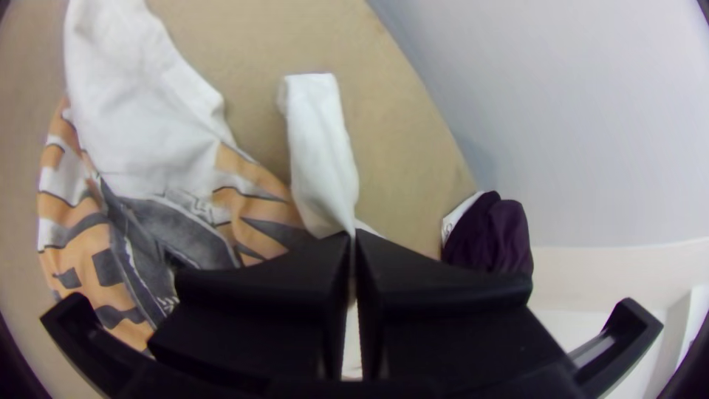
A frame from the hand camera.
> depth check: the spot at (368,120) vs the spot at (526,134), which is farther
It's the spot at (526,134).
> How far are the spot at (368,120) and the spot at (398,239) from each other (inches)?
Best guess: 6.5 inches.
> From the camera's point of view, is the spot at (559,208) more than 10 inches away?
Yes
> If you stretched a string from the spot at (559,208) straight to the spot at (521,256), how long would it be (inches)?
Approximately 14.3 inches.
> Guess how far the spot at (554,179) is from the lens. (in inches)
Roughly 20.3 inches from the viewpoint.
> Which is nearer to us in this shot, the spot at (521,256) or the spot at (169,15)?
The spot at (169,15) sits closer.
